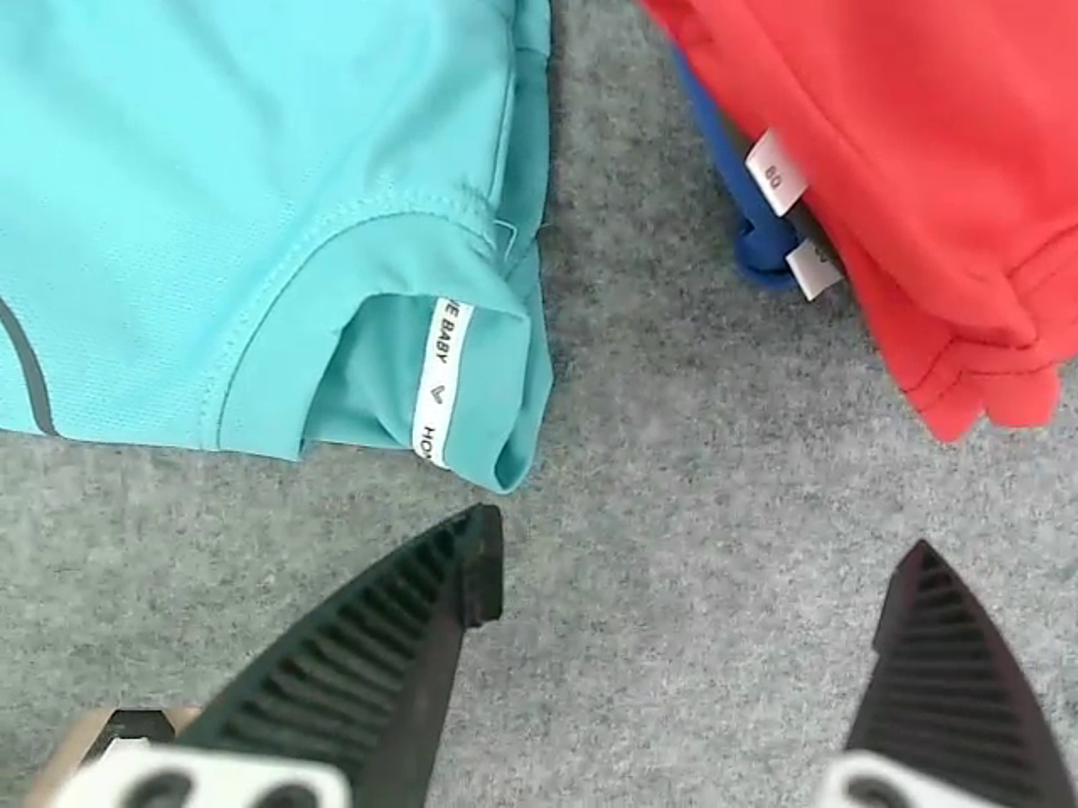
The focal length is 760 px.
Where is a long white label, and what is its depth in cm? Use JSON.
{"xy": [433, 382], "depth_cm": 19.7}
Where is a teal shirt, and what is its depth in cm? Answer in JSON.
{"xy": [204, 201], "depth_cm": 19.9}
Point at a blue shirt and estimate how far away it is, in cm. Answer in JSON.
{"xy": [752, 244], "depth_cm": 20.0}
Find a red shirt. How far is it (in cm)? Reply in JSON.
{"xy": [910, 154], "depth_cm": 15.4}
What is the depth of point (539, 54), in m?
0.202
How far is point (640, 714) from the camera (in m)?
0.251
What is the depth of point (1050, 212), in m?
0.177
